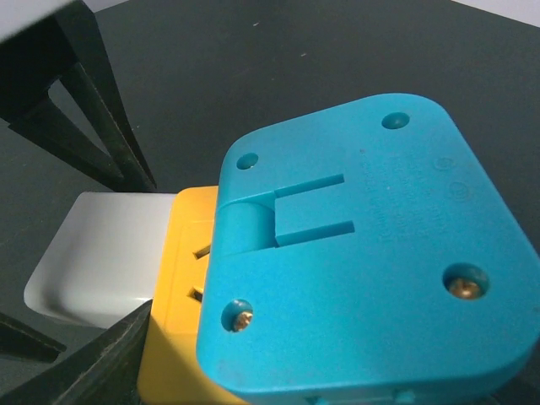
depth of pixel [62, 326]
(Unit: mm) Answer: approximately 172 millimeters
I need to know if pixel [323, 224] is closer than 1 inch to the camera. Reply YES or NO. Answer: NO
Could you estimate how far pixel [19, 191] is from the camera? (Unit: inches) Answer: approximately 9.3 inches
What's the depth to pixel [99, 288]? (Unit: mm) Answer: approximately 105 millimeters
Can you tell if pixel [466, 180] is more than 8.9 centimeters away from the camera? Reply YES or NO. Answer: NO
